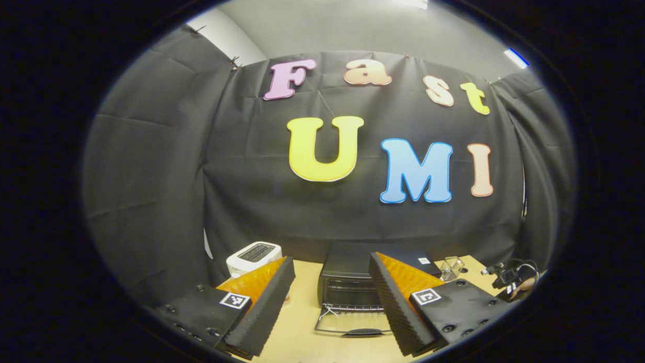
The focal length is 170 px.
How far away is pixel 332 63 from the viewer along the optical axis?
2.588 ft

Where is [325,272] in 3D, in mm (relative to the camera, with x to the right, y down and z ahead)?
(6, 280, 389)

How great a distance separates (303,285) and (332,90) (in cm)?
106.7

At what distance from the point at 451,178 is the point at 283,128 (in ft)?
2.94

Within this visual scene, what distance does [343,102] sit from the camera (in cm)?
76.3

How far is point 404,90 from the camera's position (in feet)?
2.30

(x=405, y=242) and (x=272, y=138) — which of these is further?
(x=272, y=138)

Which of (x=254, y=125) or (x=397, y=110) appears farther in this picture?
(x=254, y=125)

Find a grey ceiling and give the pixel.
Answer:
(357, 29)

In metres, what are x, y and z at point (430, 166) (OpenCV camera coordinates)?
(0.509, -0.079, 0.661)

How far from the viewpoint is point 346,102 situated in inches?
29.94

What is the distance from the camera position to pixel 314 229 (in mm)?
746

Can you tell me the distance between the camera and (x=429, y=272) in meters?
0.32

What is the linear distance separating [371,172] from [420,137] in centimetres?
33.0

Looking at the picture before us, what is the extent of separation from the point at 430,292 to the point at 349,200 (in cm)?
66.5

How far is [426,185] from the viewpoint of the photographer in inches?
26.38

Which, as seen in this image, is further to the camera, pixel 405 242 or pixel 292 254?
pixel 292 254

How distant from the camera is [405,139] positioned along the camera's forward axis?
69.8 centimetres
